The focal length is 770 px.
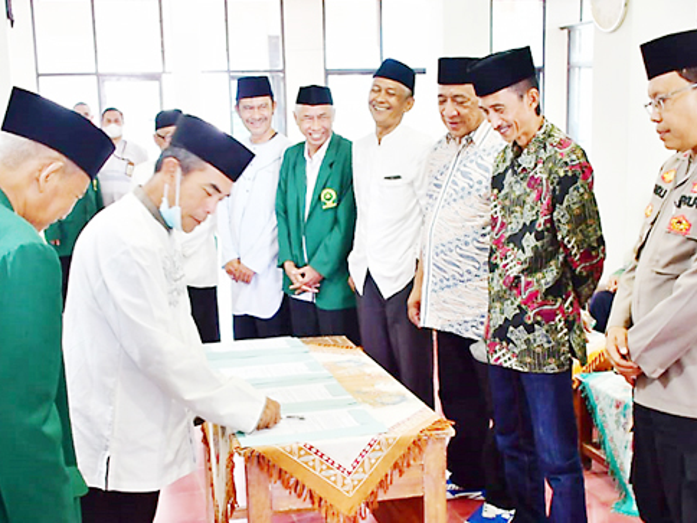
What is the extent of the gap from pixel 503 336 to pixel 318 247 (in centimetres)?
128

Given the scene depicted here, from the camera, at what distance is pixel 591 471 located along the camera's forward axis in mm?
3417

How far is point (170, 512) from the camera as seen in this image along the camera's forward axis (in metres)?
3.02

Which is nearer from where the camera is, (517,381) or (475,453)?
(517,381)

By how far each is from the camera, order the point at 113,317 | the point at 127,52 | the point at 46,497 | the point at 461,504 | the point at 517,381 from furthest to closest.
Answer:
the point at 127,52, the point at 461,504, the point at 517,381, the point at 113,317, the point at 46,497

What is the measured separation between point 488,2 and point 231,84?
6.72 metres

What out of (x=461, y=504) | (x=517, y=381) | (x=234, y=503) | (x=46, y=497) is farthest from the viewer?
(x=461, y=504)

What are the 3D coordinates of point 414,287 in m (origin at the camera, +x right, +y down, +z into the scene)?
(0.26, 0.10, 3.07)

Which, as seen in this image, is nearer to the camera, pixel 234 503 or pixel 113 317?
pixel 113 317

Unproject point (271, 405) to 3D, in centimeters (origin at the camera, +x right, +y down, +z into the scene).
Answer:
(-19, 36, 190)

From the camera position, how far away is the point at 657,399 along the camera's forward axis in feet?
6.59

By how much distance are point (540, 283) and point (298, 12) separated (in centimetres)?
1032

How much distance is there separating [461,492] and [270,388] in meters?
1.28

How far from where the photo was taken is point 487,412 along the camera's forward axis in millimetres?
3092

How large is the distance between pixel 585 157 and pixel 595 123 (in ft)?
12.3

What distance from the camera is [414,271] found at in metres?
3.19

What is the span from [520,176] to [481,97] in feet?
0.91

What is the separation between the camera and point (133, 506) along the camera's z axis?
186cm

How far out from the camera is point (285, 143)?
389cm

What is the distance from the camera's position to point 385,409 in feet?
6.65

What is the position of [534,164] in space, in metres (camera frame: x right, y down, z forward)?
(0.56, -0.29, 2.33)

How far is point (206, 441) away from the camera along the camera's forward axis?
8.69ft
